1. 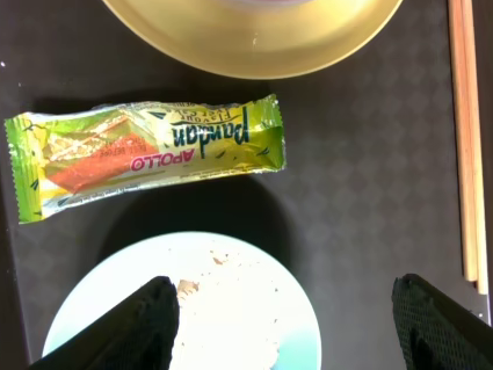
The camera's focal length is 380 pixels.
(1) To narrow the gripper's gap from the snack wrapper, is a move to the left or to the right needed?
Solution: left
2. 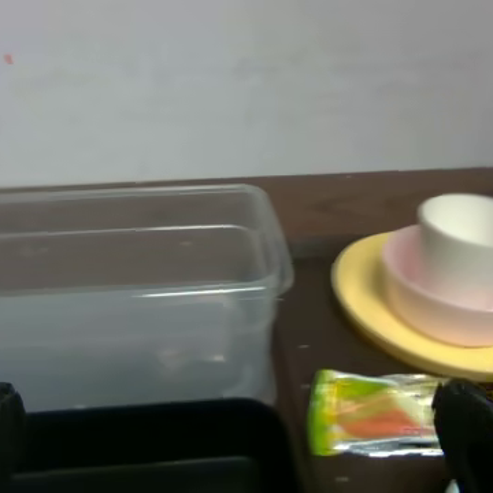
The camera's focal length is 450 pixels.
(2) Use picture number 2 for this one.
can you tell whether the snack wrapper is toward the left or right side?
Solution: right
